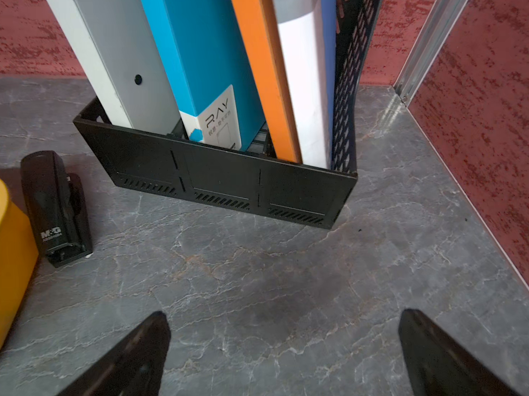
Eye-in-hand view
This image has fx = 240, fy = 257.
* **farther one between the black stapler at pixel (52, 189) and the orange storage box at pixel (5, 271):** the black stapler
* **est. length of the black stapler at pixel (52, 189):** 104 mm
* **the black stapler at pixel (52, 189) ↔ the orange storage box at pixel (5, 271) distance:** 70 mm
